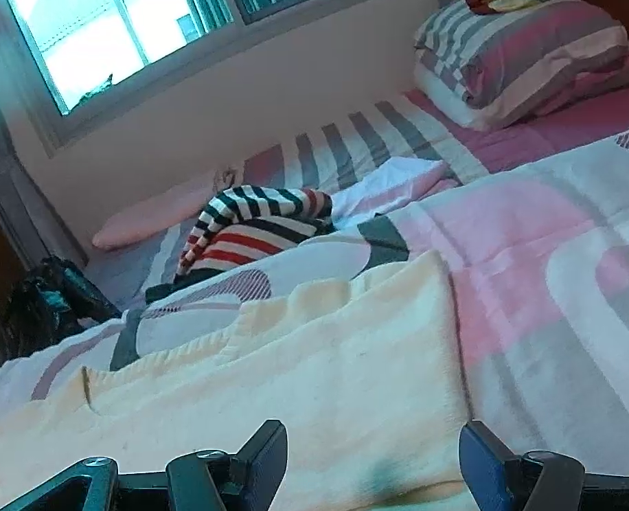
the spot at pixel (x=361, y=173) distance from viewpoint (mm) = 1281
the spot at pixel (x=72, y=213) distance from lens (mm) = 1925
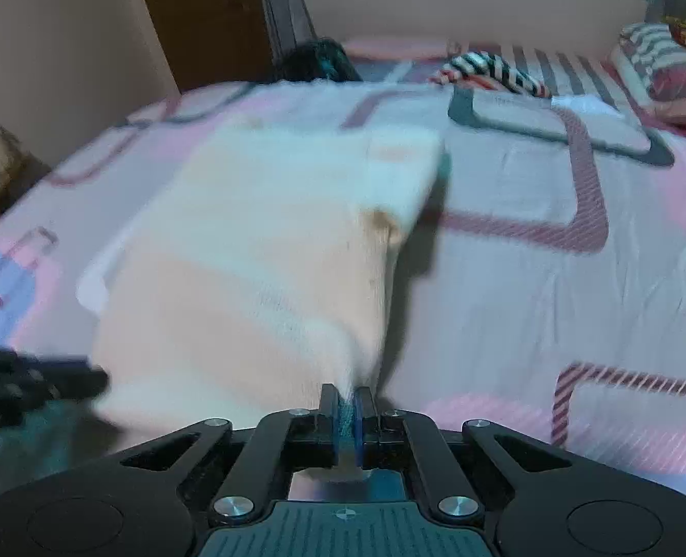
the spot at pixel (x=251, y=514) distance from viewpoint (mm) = 52
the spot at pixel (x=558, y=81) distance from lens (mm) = 1099
